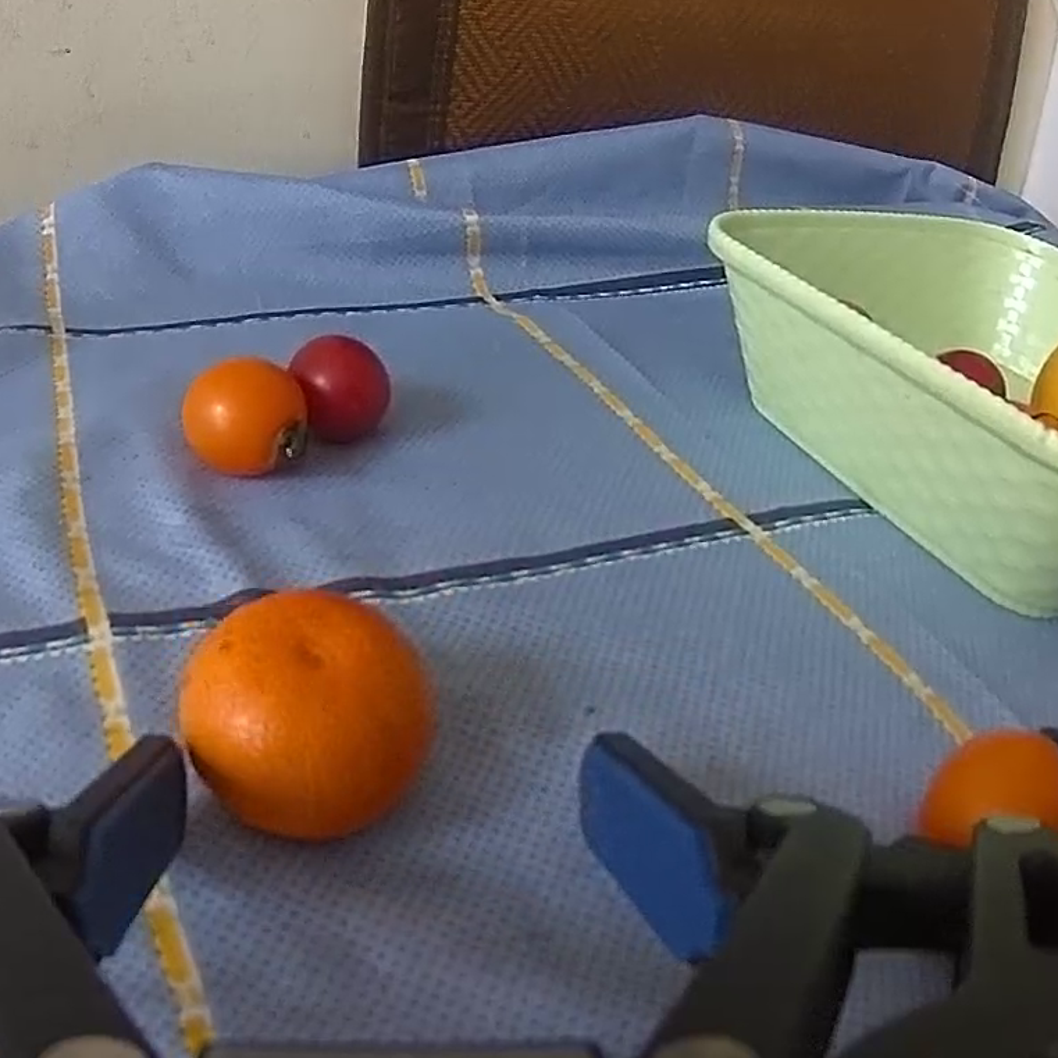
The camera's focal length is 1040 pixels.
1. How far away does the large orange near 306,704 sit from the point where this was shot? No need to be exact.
Roughly 15 cm.
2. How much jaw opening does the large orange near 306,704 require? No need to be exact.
Looks like 4 cm.
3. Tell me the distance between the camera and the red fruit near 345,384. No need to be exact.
It's about 26 cm away.
